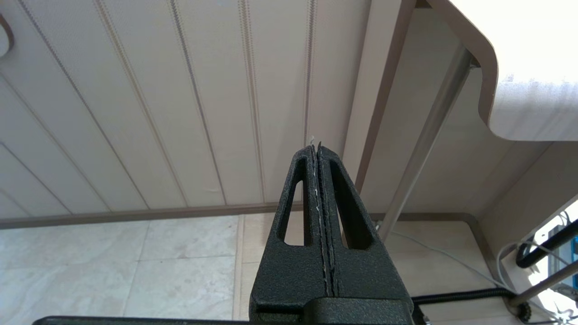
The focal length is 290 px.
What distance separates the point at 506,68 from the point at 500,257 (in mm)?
918

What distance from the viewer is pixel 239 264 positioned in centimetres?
94.0

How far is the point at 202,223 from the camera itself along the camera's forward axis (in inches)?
40.95

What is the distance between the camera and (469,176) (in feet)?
2.93

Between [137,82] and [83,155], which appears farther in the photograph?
[83,155]

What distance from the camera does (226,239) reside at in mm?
999

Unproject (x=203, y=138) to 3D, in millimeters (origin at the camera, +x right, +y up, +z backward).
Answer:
(-237, 70, -798)

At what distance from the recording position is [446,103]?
1.148ft

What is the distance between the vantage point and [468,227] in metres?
1.04

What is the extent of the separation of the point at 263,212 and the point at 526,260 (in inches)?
32.40

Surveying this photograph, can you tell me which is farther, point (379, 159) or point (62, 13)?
point (379, 159)

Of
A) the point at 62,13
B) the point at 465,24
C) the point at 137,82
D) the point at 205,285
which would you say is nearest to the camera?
the point at 465,24

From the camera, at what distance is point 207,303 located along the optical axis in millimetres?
869

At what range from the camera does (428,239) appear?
3.333ft

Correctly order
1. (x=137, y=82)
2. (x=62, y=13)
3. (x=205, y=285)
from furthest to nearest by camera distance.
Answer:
1. (x=205, y=285)
2. (x=137, y=82)
3. (x=62, y=13)

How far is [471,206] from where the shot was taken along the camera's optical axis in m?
1.03

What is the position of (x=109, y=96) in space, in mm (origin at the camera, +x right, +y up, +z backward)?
(-424, 158, -684)

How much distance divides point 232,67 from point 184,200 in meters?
0.54

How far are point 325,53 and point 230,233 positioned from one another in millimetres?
667

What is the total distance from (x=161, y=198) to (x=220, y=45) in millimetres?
594

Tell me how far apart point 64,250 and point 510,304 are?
4.719 feet

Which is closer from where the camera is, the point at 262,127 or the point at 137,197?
the point at 262,127

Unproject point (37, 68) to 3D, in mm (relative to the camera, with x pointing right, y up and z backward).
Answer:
(-540, 204, -624)
